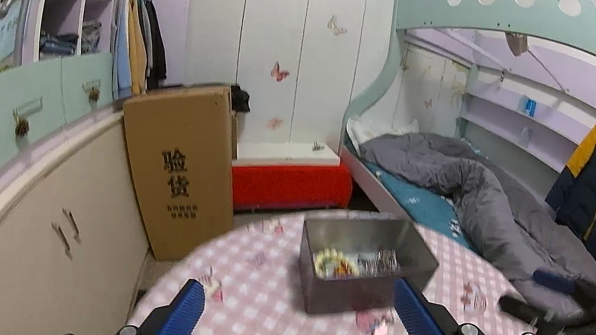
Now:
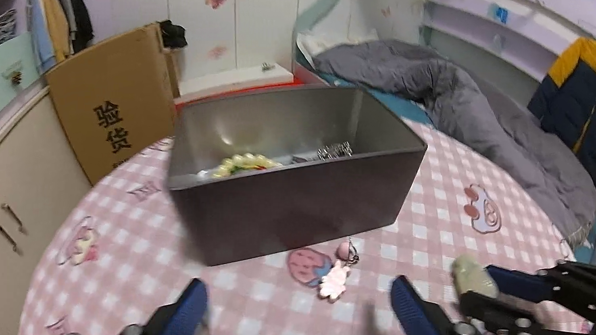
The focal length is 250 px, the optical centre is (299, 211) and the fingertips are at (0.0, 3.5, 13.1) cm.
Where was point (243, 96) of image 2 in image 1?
[343, 221]
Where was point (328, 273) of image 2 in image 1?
[378, 327]
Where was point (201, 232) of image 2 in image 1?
[311, 299]
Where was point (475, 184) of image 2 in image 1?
[472, 282]
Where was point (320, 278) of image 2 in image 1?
[373, 329]
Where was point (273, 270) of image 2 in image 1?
[348, 323]
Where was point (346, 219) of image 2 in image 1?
[388, 298]
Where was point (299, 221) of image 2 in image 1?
[363, 297]
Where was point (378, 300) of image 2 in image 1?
out of view
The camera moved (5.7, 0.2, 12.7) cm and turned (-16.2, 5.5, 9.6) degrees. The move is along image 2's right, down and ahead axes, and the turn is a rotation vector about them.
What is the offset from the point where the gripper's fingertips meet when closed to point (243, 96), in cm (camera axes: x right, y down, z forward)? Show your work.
Same point in image 1: (343, 221)
Lens distortion: too large to triangulate
Depth ≈ 16.4 cm
Right of the camera ≈ -4.0 cm
Down from the camera ≈ -8.4 cm
From the fingertips = (right, down, depth) - fingertips = (-4.0, -8.4, 16.4) - (0.0, 3.5, 13.1) = (-4.0, -11.9, 3.3) cm
Between the fingers? no
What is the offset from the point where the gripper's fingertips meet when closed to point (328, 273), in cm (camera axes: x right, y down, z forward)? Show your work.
Same point in image 1: (378, 327)
Lens distortion: too large to triangulate
Depth ≈ 14.2 cm
Right of the camera = (x - centre x) × depth / focal length = (328 - 299) × 14.2 / 250 = 1.6 cm
Down from the camera = (y - centre y) × depth / focal length = (273 - 211) × 14.2 / 250 = 3.5 cm
From the fingertips = (right, down, depth) - fingertips = (1.6, 3.5, 14.2) - (0.0, 3.5, 13.1) = (1.6, 0.0, 1.1) cm
Between the fingers? maybe
